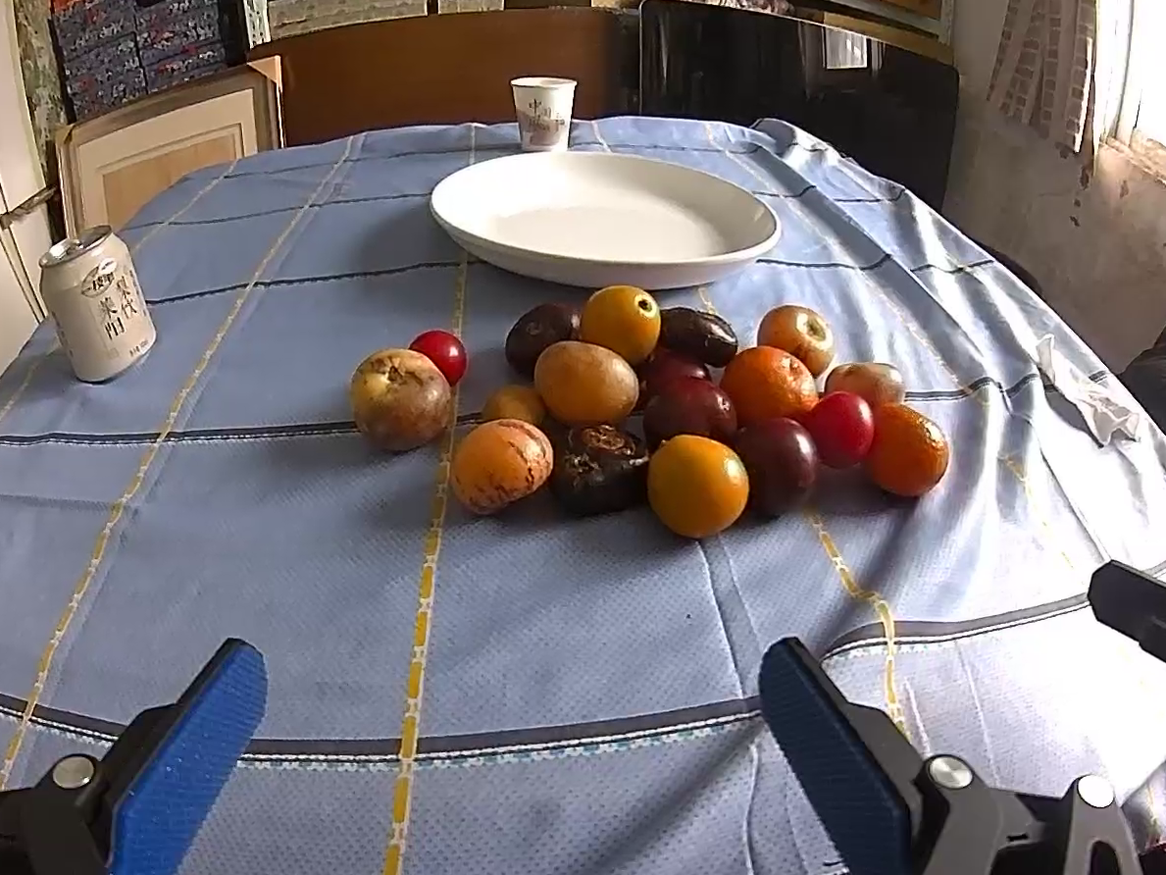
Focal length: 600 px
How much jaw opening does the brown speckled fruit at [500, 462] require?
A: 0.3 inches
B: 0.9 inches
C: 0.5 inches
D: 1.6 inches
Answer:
D
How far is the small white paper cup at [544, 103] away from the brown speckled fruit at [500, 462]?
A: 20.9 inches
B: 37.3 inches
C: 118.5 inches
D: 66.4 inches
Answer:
A
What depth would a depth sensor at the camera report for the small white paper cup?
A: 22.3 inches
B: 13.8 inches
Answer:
A
